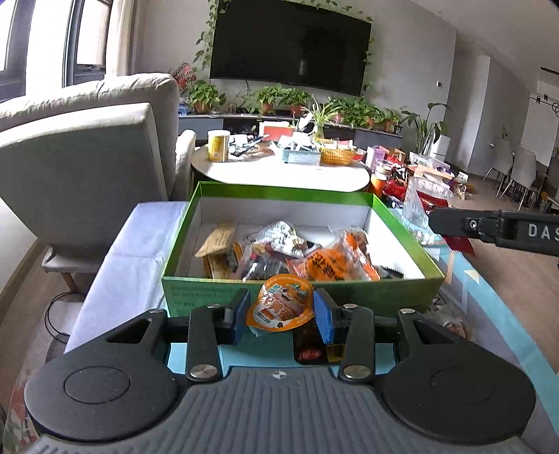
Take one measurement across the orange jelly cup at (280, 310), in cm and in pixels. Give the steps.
Physical size ≈ 3.2 cm
Endpoints: (280, 274), (280, 331)
Size in the image = 331 − 274 = 57 px
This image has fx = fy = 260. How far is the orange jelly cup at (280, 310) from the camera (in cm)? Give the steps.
Depth = focal length × physical size / size in the image = 260 × 3.2 / 57 = 14.6 cm
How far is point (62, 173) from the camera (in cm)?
45.2
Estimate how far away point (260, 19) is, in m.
1.867
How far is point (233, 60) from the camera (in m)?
2.078
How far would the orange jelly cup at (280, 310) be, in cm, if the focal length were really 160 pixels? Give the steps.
Depth = focal length × physical size / size in the image = 160 × 3.2 / 57 = 9.0 cm
